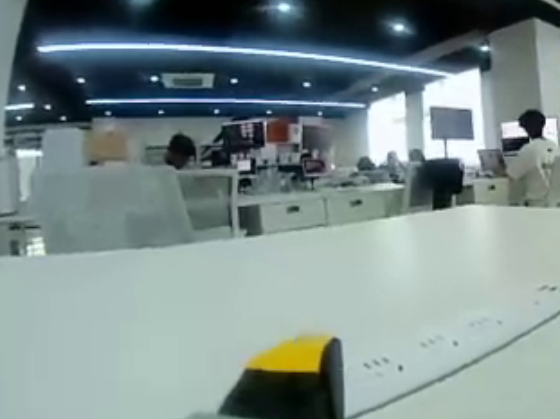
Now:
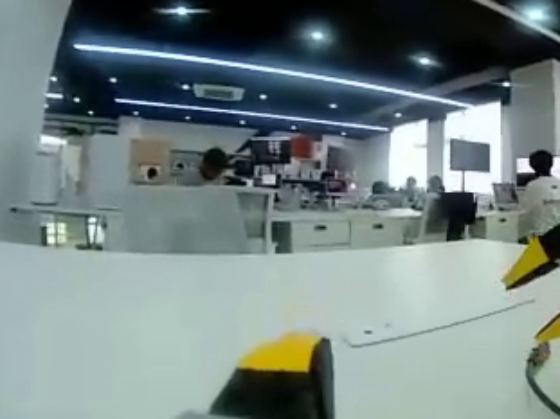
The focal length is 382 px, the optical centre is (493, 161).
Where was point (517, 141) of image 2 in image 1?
[500, 106]
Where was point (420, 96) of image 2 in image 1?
[396, 67]
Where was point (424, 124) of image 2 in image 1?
[401, 98]
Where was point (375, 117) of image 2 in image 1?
[351, 94]
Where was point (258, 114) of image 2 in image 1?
[231, 100]
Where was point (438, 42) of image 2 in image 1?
[413, 7]
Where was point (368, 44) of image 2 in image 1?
[339, 13]
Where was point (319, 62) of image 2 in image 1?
[290, 37]
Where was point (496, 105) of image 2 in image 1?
[475, 71]
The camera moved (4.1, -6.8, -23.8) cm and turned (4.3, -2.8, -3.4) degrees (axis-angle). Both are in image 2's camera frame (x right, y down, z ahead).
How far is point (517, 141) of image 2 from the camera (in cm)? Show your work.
In image 1: (500, 106)
Lens distortion: small
Corrected for the turn = (500, 106) rotated by (-4.3, 2.8, 3.4) degrees = (521, 136)
Parallax in y = 136 - 141 = -5 px, too small to triangulate
Estimated depth ≈ 485.7 cm
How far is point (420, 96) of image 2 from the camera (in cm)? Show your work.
In image 1: (396, 67)
Lens distortion: small
Corrected for the turn = (396, 67) rotated by (-4.3, 2.8, 3.4) degrees = (422, 93)
Parallax in y = 93 - 96 = -3 px, too small to triangulate
Estimated depth ≈ 580.6 cm
